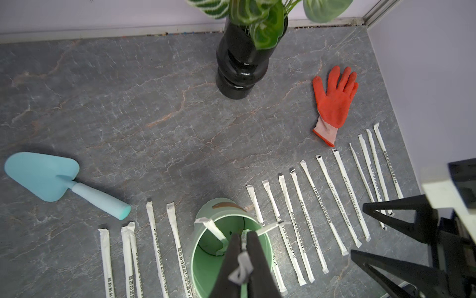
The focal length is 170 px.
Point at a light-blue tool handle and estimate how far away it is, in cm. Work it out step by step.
Position in the image: (118, 208)
Edges: (72, 186), (128, 214)
Size in the image = sqrt((128 - 72)^2 + (214 - 186)^2) = 63 px
Physical size ≈ 10.6 cm
Depth = focal length * physical size / size in the image = 170 * 10.6 / 63 = 28.6 cm
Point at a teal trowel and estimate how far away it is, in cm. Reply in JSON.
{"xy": [43, 173], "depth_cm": 28.9}
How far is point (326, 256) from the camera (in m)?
0.398
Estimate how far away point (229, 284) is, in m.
0.060
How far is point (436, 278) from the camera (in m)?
0.142
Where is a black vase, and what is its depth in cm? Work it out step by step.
Position in the image: (243, 62)
Edges: (216, 53), (265, 72)
Size in the image = sqrt((265 - 216)^2 + (72 - 53)^2) = 53 px
Physical size ≈ 9.7 cm
Depth = focal length * physical size / size in the image = 170 * 9.7 / 53 = 31.1 cm
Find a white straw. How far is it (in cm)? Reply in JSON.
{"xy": [281, 176], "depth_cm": 39.7}
